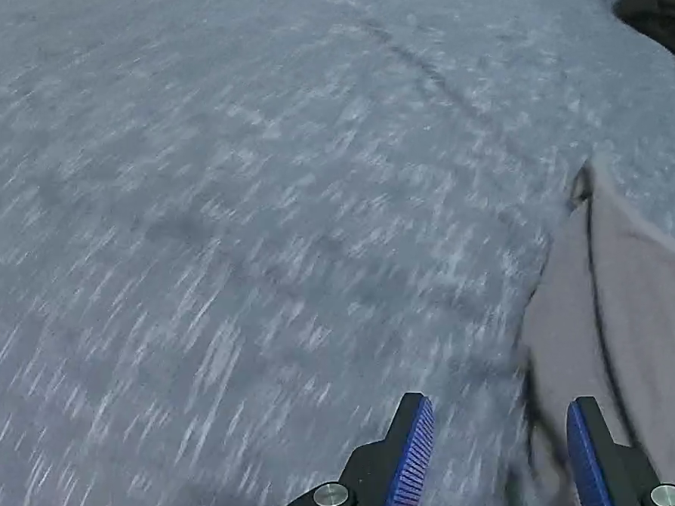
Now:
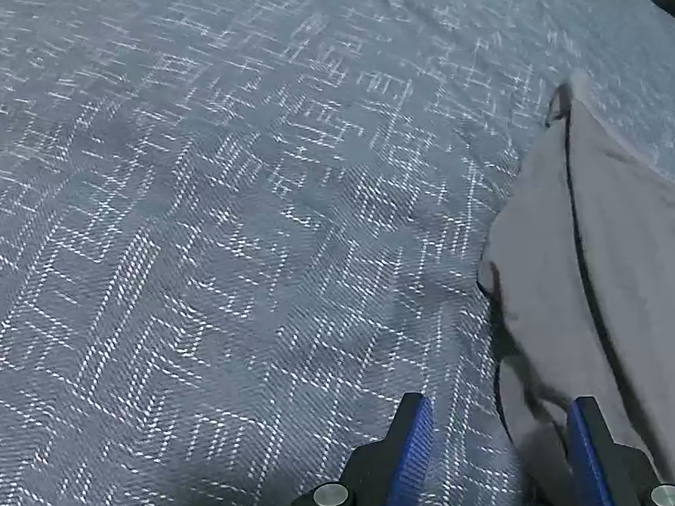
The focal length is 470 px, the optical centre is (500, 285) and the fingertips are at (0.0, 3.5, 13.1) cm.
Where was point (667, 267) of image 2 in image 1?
out of view
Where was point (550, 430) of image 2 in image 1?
[568, 481]
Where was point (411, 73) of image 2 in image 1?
[450, 164]
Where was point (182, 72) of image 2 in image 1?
[242, 166]
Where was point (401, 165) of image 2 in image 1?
[445, 259]
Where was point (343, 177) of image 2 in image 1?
[396, 273]
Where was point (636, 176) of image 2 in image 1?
[652, 255]
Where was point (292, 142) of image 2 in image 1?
[349, 239]
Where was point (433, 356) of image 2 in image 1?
[477, 427]
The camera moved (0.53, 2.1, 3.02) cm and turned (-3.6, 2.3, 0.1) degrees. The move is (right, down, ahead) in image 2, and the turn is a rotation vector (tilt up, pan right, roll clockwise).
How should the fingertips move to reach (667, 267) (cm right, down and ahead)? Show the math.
Match in image 1: out of view, so can't triangulate
Depth by eye ~ 21.4 cm
Right of the camera ~ 8.0 cm
Down from the camera ~ -0.8 cm
Offset = (right, down, depth) - fingertips = (8.0, -0.8, 21.4) - (0.0, 3.5, 13.1) = (8.0, -4.3, 8.3) cm
Between the fingers? no
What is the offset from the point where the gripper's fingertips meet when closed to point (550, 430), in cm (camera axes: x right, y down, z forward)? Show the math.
Match in image 1: (568, 481)
Lens distortion: too large to triangulate
Depth by eye ~ 14.6 cm
Right of the camera ~ 1.6 cm
Down from the camera ~ 4.7 cm
Offset = (right, down, depth) - fingertips = (1.6, 4.7, 14.6) - (0.0, 3.5, 13.1) = (1.6, 1.2, 1.5) cm
Between the fingers? maybe
